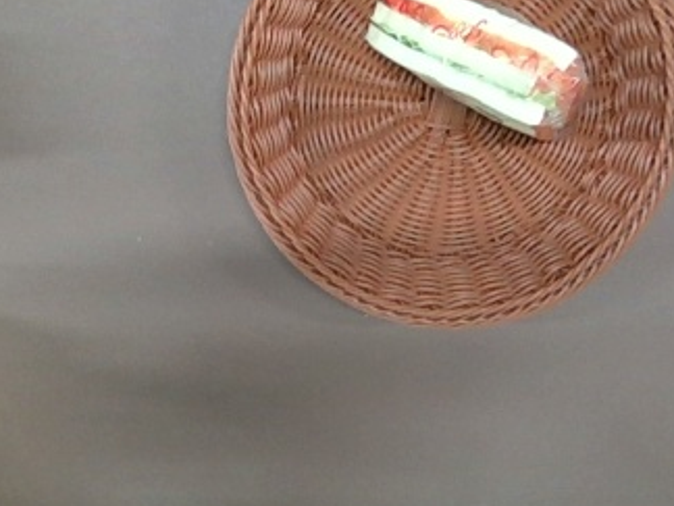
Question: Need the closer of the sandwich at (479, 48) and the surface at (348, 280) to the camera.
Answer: The sandwich at (479, 48).

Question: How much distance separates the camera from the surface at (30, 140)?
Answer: 59.0 cm.

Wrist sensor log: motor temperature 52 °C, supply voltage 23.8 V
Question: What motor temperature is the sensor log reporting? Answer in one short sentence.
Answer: The motor temperature is 52 °C.

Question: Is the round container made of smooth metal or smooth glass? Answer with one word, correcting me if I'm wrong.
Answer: Woven

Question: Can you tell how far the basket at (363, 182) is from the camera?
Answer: 57.5 cm.

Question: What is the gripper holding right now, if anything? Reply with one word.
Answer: Nothing

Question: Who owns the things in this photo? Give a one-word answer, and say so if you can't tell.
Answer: Unknown

